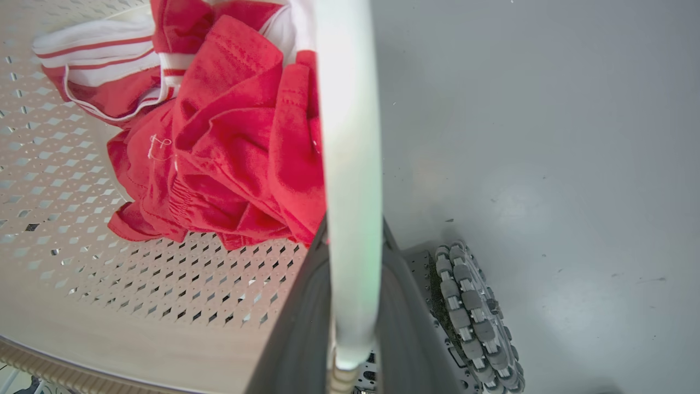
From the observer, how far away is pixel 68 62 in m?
0.22

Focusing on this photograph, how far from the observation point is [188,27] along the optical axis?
0.593 ft

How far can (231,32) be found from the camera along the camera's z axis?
16.9cm

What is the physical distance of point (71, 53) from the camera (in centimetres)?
21.7

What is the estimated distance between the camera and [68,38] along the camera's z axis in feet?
0.69

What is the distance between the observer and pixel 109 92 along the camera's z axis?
230 millimetres

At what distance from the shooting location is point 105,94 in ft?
0.76

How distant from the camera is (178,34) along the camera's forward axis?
18.0cm

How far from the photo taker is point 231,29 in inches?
6.66
